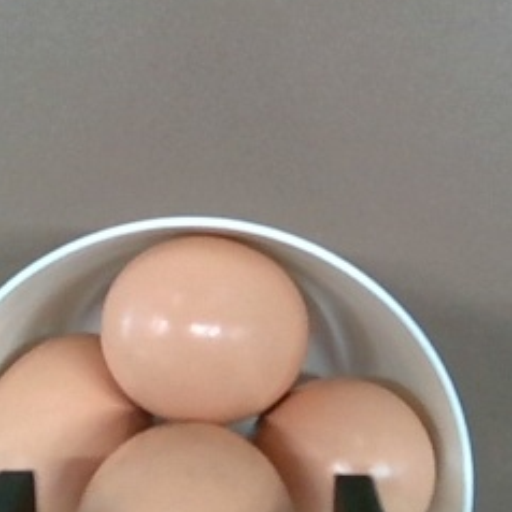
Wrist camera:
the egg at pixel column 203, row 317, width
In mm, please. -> 43 mm.
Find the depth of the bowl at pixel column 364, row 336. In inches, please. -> 7.5 in.
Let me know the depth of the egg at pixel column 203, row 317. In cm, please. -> 16.6 cm.
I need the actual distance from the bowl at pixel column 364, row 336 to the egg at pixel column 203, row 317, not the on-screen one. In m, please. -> 0.044 m.
